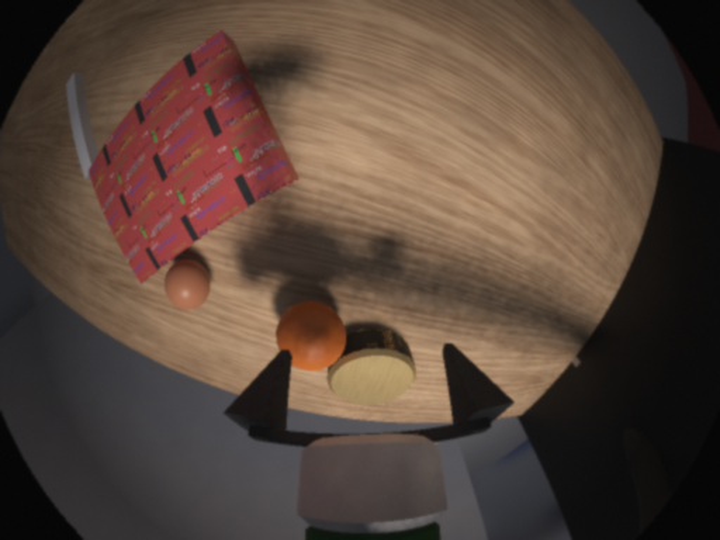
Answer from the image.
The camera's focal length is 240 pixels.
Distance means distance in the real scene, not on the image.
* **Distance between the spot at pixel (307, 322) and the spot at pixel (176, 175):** 14.4 centimeters
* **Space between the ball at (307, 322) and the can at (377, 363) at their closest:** 0.5 centimeters
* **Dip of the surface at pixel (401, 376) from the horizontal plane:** 0°
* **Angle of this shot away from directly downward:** 26°
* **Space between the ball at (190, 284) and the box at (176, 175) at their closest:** 0.4 centimeters
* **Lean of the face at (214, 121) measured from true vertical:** 90°
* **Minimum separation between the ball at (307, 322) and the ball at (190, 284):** 6.6 centimeters
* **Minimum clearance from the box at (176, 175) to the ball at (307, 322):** 8.1 centimeters
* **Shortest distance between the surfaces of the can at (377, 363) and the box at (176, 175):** 13.9 centimeters
